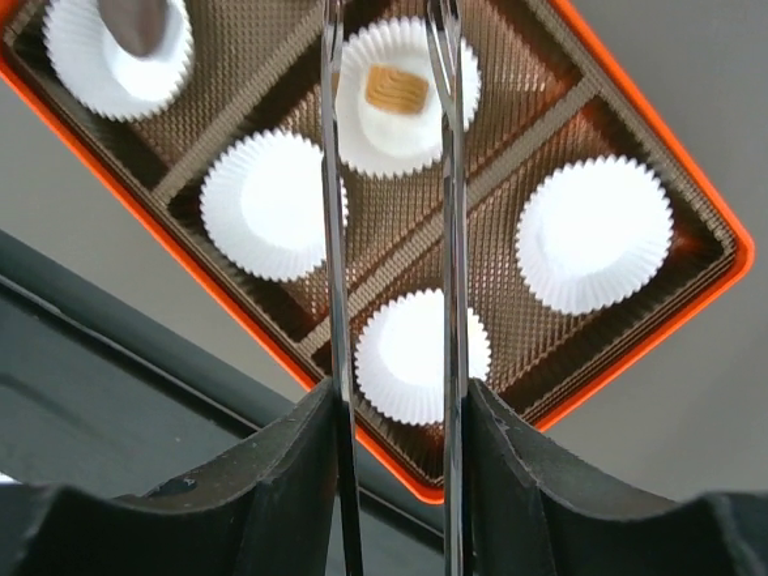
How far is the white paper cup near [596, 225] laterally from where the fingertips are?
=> right 9.2cm
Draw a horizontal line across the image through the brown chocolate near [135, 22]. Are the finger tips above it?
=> no
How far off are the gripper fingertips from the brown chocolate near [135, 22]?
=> 23.5cm
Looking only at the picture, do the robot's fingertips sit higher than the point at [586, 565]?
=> yes
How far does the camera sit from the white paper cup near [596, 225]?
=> 24.9cm
